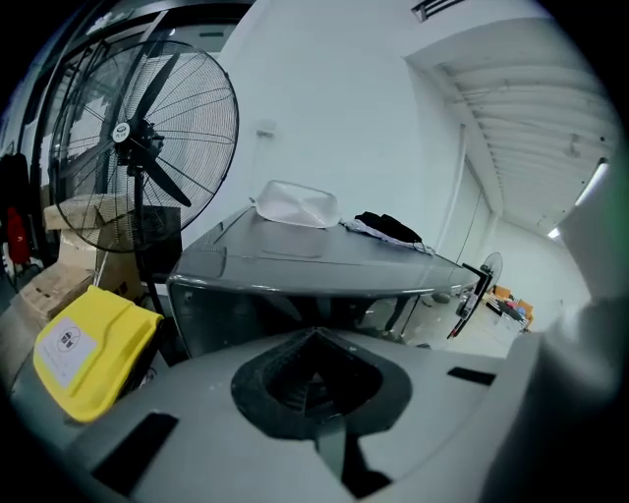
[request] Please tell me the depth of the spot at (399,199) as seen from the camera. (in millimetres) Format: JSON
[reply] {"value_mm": 1033}
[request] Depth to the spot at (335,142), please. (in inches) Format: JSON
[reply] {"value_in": 29.3}
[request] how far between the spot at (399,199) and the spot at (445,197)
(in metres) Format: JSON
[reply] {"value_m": 0.795}
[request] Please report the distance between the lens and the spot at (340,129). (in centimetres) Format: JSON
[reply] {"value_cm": 71.7}
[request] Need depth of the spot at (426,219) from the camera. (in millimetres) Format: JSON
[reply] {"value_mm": 1223}
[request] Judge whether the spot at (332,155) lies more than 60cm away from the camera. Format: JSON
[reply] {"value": true}
